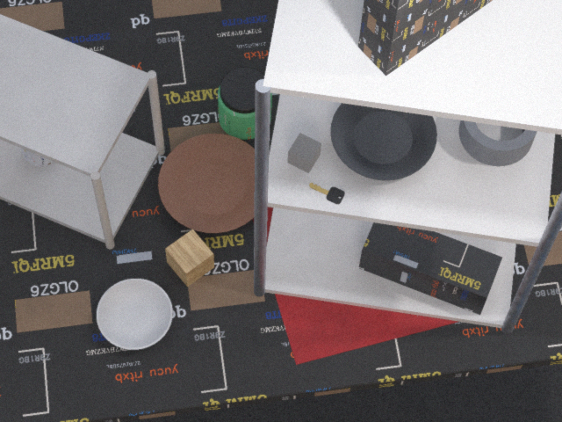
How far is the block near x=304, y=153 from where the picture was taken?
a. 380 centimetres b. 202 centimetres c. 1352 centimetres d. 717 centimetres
b.
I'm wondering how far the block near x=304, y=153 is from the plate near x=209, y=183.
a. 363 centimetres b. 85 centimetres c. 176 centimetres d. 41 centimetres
d.
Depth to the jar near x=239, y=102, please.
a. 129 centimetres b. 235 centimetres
b.
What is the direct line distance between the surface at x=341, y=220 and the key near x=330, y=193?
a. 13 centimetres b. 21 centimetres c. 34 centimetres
c.
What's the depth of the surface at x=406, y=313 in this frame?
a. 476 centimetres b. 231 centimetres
b.
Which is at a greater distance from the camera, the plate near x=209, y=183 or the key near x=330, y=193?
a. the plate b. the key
a.
